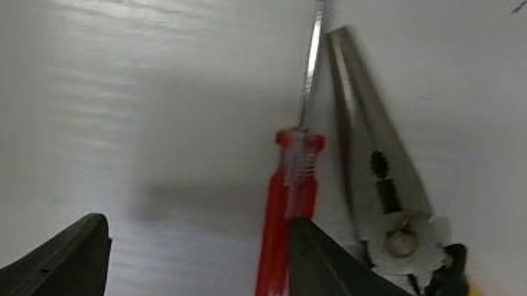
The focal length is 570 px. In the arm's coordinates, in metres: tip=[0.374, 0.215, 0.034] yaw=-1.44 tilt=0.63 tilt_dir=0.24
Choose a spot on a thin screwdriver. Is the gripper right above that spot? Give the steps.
Thin screwdriver: at (293, 185)
Going straight down, the gripper lands at: (204, 204)
Gap right in the image ≈ 0.025 m
Gap up in the image ≈ 0.009 m
Image right, in the arm's axes = (cos(yaw), sin(yaw)) = (cos(-1.44), sin(-1.44)) = (0.130, -0.991)
Image up, in the arm's axes = (-sin(yaw), cos(yaw)) = (0.991, 0.130)
Move = gap right × image right + gap up × image up = 0.025 × (0.130, -0.991) + 0.009 × (0.991, 0.130) = (0.012, -0.024) m
Target = tip + move = (0.374, 0.215) + (0.012, -0.024) = (0.386, 0.191) m
Distance to move = √(0.012² + (-0.024)²) = 0.027 m
Lined up (within 0.02 m)? 0.027 ≥ 0.02, so no
